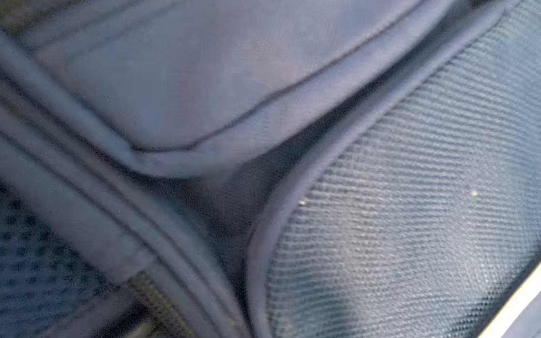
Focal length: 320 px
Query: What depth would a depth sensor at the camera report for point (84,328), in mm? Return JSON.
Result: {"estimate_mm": 84}
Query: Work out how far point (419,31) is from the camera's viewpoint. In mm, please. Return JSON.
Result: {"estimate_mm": 80}
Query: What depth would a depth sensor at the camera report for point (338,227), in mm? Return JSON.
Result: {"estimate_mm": 82}
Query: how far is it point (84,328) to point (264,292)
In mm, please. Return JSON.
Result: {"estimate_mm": 43}
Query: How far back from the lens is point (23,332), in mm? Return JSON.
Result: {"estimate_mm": 80}
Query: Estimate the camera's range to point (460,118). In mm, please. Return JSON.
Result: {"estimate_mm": 88}
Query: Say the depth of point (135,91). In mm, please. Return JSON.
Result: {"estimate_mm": 68}
